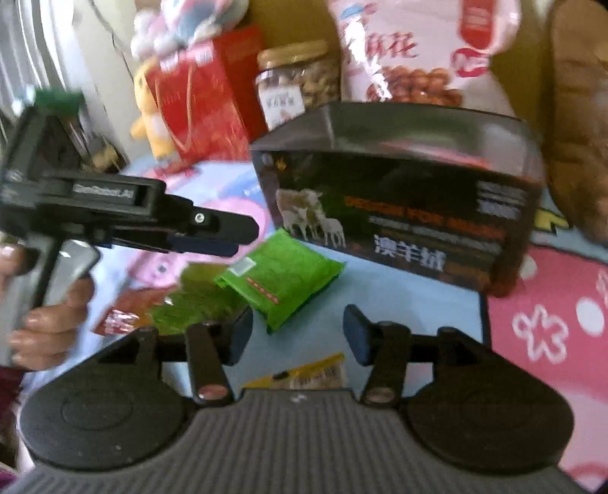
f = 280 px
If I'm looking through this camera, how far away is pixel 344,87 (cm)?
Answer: 29.2 cm from the camera.
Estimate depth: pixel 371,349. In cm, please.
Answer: Estimated at 8.7 cm.
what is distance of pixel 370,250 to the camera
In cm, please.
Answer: Approximately 18.9 cm.
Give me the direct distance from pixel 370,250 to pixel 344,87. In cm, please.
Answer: It comes to 21.3 cm.
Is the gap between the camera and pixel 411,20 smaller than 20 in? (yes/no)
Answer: Yes.
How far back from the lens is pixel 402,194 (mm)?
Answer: About 147 mm from the camera.
